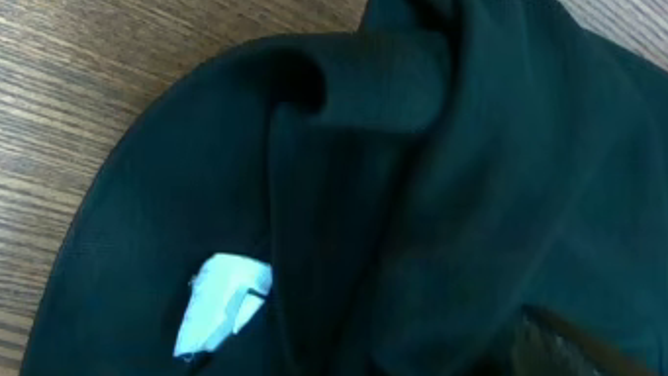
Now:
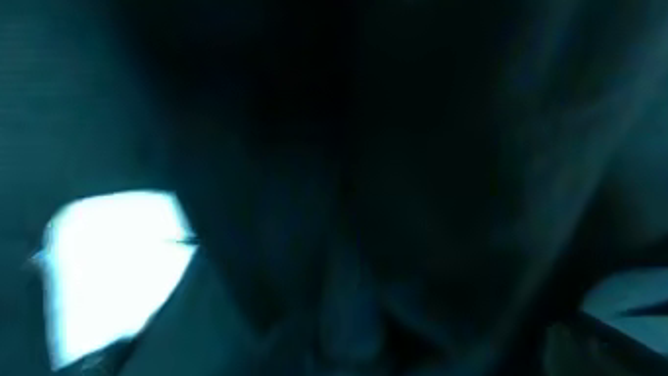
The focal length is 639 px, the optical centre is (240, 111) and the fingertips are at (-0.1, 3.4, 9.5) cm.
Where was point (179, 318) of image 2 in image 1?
[242, 345]
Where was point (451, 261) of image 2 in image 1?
[420, 344]
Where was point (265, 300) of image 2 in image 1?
[302, 347]
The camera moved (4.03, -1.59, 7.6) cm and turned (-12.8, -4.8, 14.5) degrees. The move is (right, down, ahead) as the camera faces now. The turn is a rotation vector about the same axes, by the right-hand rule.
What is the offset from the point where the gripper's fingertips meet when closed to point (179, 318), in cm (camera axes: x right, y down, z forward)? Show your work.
Same point in image 1: (242, 345)
Lens distortion: small
Without the rotation = (242, 345) rotated by (12.8, 4.8, -14.5) degrees = (332, 181)
Shift in x = 332 - 179 = 153 px
Pixels from centre = 332 - 240 = 92 px
Depth = (focal length × move right - pixels from centre × move ahead) / shift = (639 × 4.03 - 92 × 7.6) / 153 = (2575.17 - 699.2) / 153 = 1875.97 / 153 = 12.3 cm
Right of the camera = (x - centre x) × depth / focal length = (179 - 240) × 12.3 / 639 = -1.2 cm
Down from the camera = (y - centre y) × depth / focal length = (318 - 111) × 12.3 / 639 = 4.0 cm
From the fingertips = (right, down, depth) - fingertips = (-1.2, 4.0, 12.3) - (-0.1, 3.4, 9.5) = (-1.1, 0.6, 2.8) cm
Between the fingers? no
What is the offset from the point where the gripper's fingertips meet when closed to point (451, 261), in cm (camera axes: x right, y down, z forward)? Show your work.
Same point in image 1: (420, 344)
Lens distortion: small
Without the rotation = (420, 344) rotated by (12.8, 4.8, -14.5) degrees = (504, 141)
Shift in y = 141 - 261 = -120 px
Pixels from centre = 141 - 111 = 30 px
Depth = (focal length × move down - pixels from centre × move ahead) / shift = (639 × (-1.59) - 30 × 7.6) / (-120) = (-1016.01 - 228) / (-120) = -1244.01 / (-120) = 10.4 cm
Right of the camera = (x - centre x) × depth / focal length = (451 - 240) × 10.4 / 639 = 3.4 cm
Down from the camera = (y - centre y) × depth / focal length = (261 - 111) × 10.4 / 639 = 2.4 cm
From the fingertips = (right, down, depth) - fingertips = (3.4, 2.4, 10.4) - (-0.1, 3.4, 9.5) = (3.5, -1.0, 0.9) cm
Between the fingers? maybe
